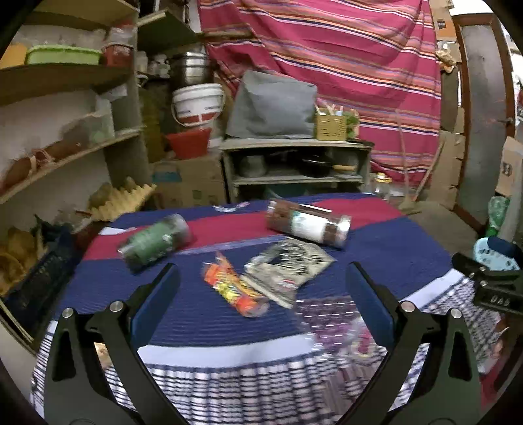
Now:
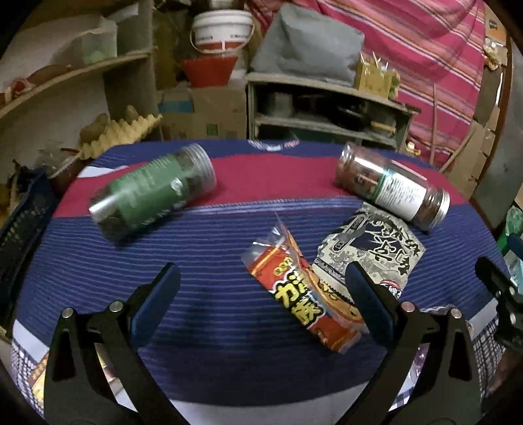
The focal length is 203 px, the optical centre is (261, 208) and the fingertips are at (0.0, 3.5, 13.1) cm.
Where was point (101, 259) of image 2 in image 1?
[121, 281]
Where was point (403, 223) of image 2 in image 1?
[314, 245]
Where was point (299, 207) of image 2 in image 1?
[241, 245]
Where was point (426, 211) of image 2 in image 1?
[330, 234]
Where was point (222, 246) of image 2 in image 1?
[192, 268]
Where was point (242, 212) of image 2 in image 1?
[206, 251]
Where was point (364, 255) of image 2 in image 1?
[272, 267]
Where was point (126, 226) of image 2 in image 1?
[139, 261]
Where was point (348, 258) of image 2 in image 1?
[262, 270]
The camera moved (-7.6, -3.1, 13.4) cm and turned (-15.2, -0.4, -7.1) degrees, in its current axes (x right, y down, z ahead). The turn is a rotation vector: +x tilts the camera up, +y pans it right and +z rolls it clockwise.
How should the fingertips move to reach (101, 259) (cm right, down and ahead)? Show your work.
Same point in image 1: (121, 281)
Lens distortion: too large to triangulate
Depth by eye ≈ 14.9 cm
Right of the camera ≈ -15.8 cm
Down from the camera ≈ 5.0 cm
From the fingertips = (right, down, depth) - fingertips = (-15.8, 5.0, 14.9) - (0.0, 3.5, 13.1) = (-15.8, 1.5, 1.8) cm
Between the fingers? no
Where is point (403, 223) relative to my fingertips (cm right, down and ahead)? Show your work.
Same point in image 1: (314, 245)
Lens distortion: too large to triangulate
Depth by eye ≈ 18.1 cm
Right of the camera ≈ 15.5 cm
Down from the camera ≈ 1.7 cm
From the fingertips = (right, down, depth) - fingertips = (15.5, 1.7, 18.1) - (0.0, 3.5, 13.1) = (15.5, -1.8, 5.0) cm
Between the fingers? no
